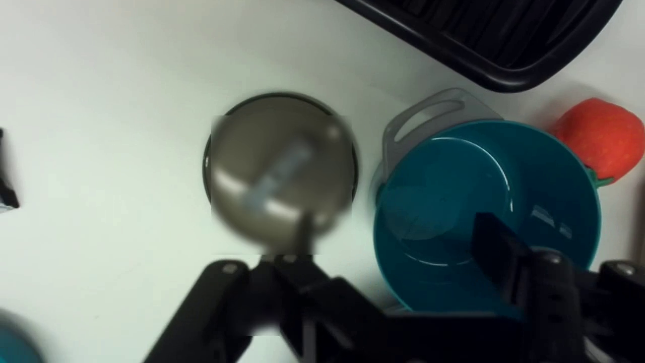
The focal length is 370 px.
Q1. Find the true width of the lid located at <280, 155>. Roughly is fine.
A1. 4 in

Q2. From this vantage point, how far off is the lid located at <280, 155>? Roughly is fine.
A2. 10 in

